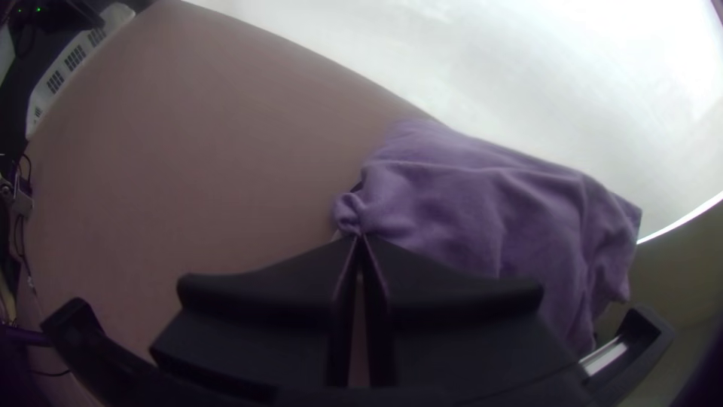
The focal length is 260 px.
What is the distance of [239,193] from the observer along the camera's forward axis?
283mm

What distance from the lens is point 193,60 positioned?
0.369 metres

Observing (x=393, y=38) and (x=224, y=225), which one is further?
(x=393, y=38)

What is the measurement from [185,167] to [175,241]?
0.099 m

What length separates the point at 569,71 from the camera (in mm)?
275

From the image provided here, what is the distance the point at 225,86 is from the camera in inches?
13.72

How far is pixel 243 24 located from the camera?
1.382ft

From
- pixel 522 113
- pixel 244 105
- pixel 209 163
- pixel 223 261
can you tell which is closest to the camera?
pixel 223 261

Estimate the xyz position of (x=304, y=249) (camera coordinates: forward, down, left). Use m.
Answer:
(0.267, 0.083, 0.062)

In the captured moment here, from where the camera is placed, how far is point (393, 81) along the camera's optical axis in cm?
45.7

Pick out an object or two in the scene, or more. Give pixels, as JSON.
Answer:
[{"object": "shirt", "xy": [483, 204]}]

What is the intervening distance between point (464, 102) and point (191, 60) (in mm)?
509

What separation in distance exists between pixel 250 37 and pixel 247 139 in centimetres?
23.5

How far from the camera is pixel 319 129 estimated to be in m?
0.333

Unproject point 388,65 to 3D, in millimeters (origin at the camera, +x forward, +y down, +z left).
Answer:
(472, -209, -50)

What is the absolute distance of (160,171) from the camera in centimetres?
27.7

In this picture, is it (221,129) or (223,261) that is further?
(221,129)

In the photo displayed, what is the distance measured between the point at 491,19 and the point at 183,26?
2.054 feet
